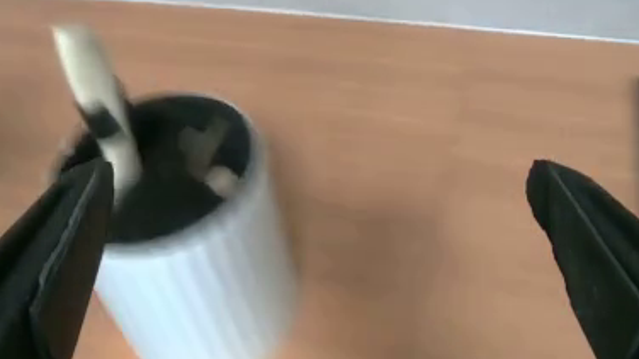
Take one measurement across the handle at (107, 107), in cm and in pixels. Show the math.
Physical span ≈ 2.6 cm
Edges: (84, 117), (126, 100)
Apparent span = √((126 - 84)² + (117 - 100)²) = 45 px
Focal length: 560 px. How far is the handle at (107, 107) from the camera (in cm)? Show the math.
Distance from the camera = focal length × physical span / apparent span = 560 × 2.6 / 45 = 32.4 cm
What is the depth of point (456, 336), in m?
0.461
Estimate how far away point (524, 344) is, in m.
0.447
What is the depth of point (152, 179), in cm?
36.7
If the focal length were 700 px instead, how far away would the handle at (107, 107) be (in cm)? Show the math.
Distance from the camera = focal length × physical span / apparent span = 700 × 2.6 / 45 = 40.4 cm
